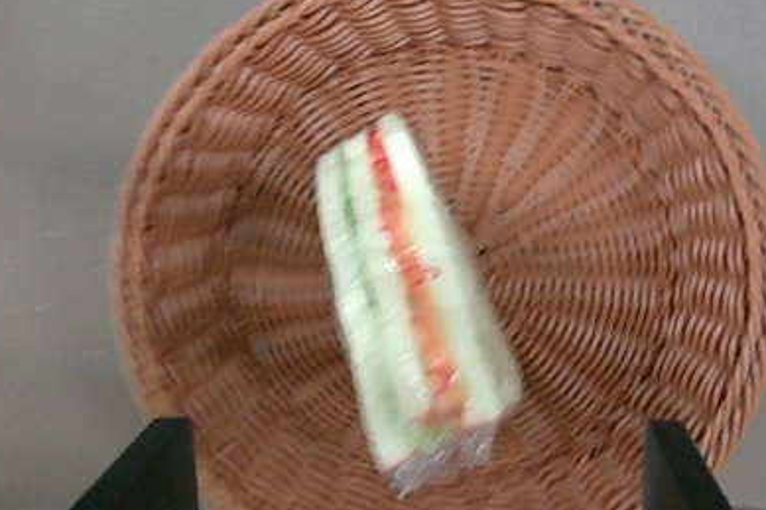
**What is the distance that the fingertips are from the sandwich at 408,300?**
About 5.0 inches from the sandwich at 408,300.

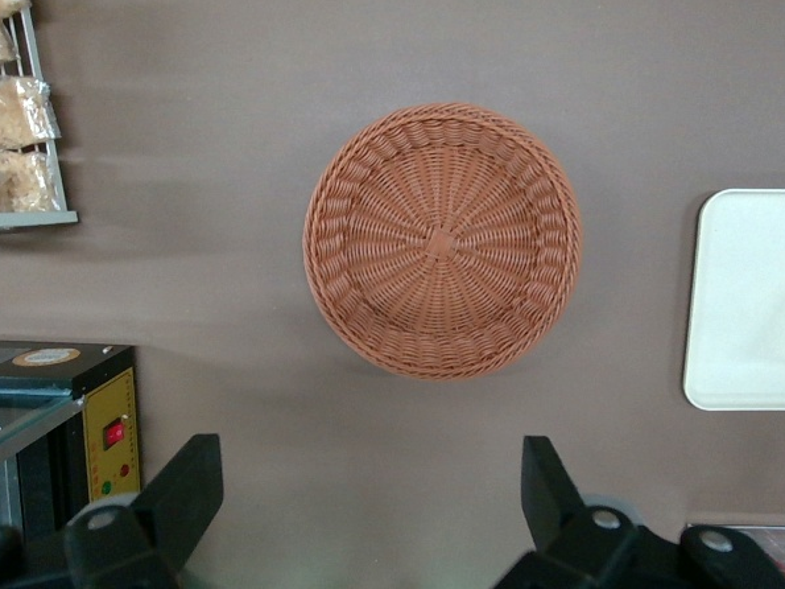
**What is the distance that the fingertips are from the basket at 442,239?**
About 17.1 inches from the basket at 442,239.

